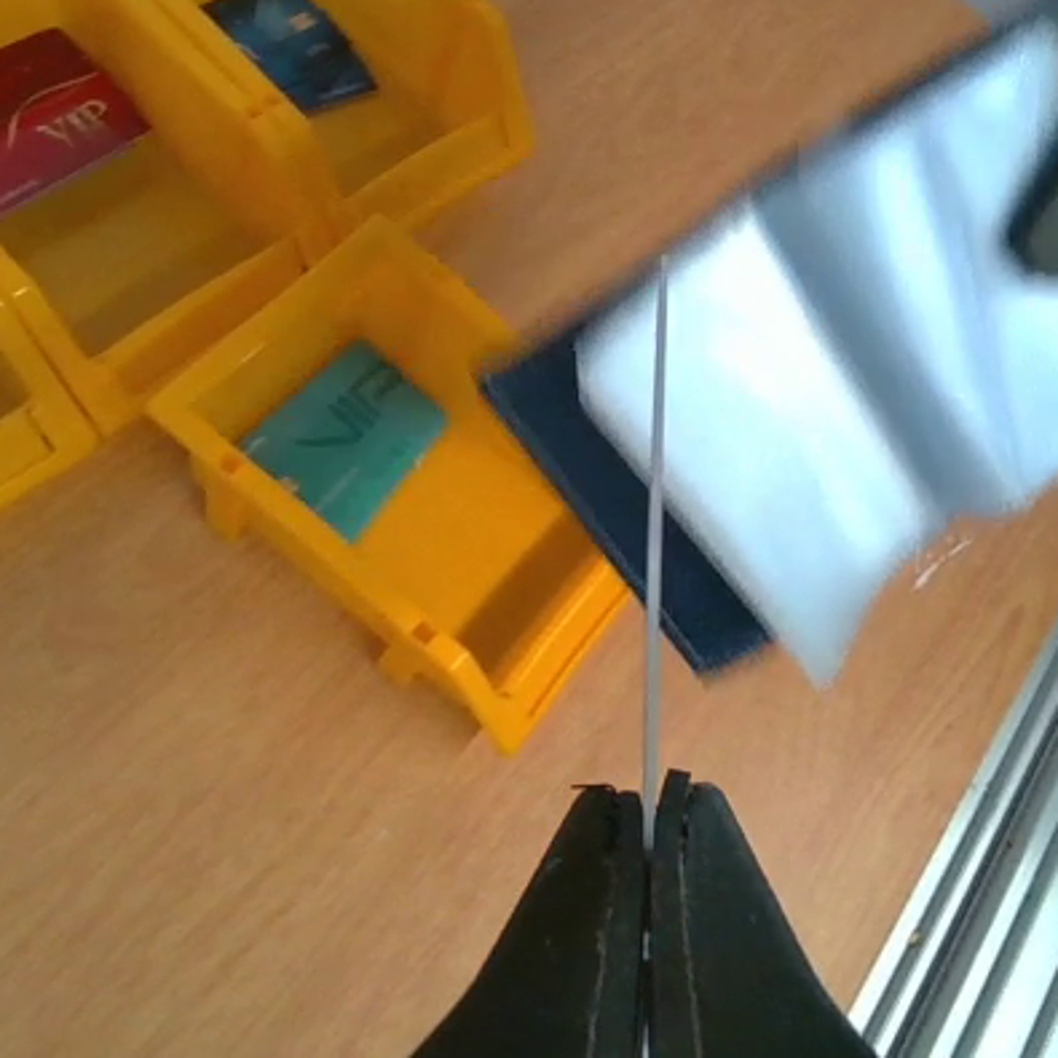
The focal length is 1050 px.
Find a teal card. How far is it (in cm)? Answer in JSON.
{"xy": [354, 432], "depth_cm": 45.3}
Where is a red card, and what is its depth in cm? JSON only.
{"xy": [9, 124], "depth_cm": 42.9}
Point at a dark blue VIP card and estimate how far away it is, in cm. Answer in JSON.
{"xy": [269, 17], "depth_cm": 51.0}
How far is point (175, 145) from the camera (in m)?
0.456
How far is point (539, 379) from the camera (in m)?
0.246
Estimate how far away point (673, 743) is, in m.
0.458
